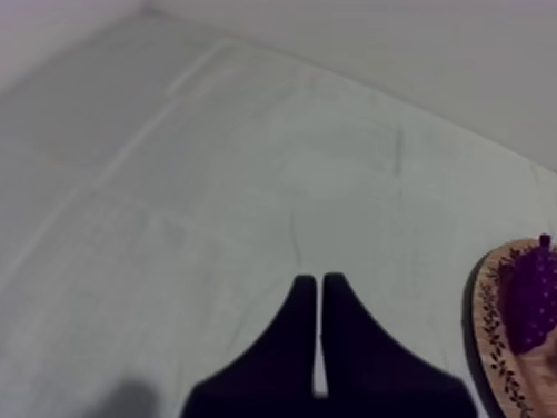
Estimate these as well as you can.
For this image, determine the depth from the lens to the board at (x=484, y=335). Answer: 32.7 cm
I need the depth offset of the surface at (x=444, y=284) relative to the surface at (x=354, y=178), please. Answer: -8.8 cm
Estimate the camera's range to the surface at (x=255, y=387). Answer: 6.5 cm
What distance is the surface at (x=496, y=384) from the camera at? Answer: 29.2 cm
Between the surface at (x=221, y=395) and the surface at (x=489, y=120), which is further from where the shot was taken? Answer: the surface at (x=489, y=120)
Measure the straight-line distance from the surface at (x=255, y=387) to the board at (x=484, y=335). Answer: 32.6 cm
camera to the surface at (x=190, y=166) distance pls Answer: 43.6 cm
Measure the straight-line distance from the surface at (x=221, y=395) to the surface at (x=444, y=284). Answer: 36.8 cm
